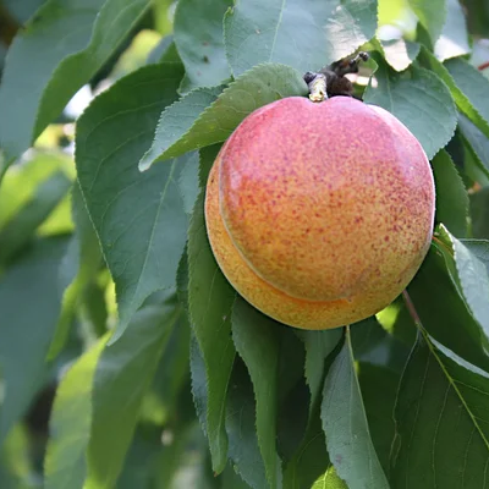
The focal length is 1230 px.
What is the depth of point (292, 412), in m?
0.33
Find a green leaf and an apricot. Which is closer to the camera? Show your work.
Green leaf: pixel (212, 323), depth ≈ 28.5 cm
Apricot: pixel (319, 209), depth ≈ 25.8 cm
Comparison: 25.8 < 28.5
Closer: apricot
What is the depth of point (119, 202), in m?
0.33
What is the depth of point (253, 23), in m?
0.30
